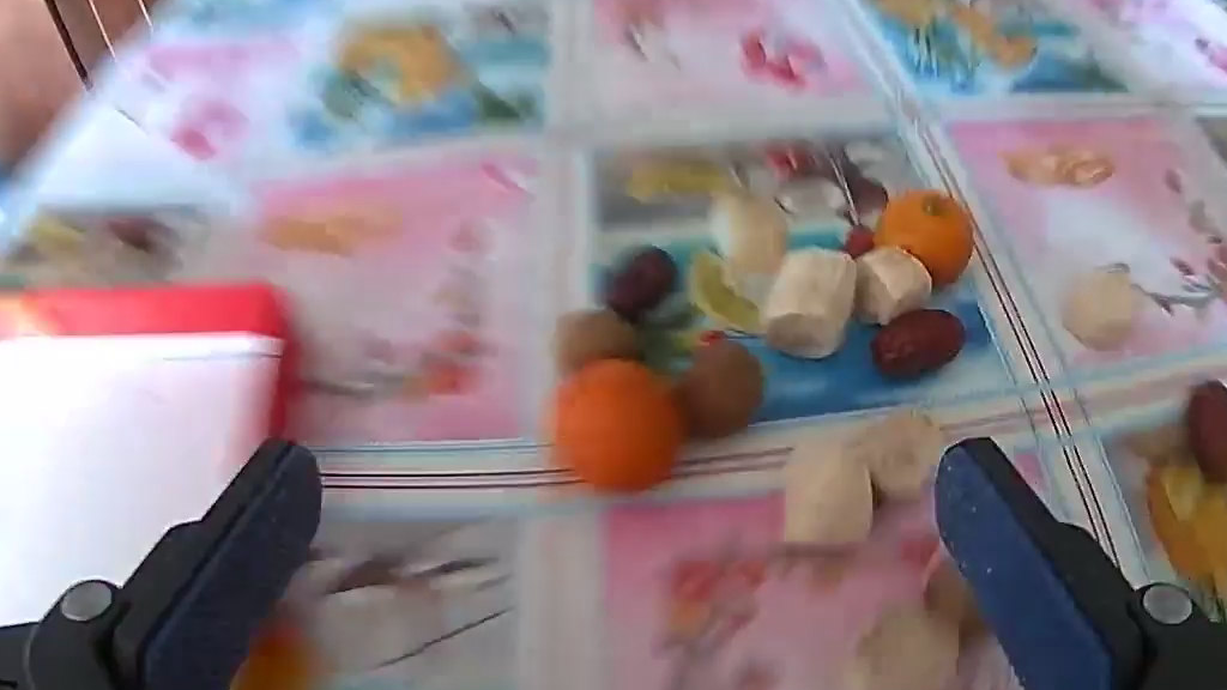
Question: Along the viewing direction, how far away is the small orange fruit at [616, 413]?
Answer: 170 mm

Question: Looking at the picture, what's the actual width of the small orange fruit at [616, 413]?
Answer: 32 mm

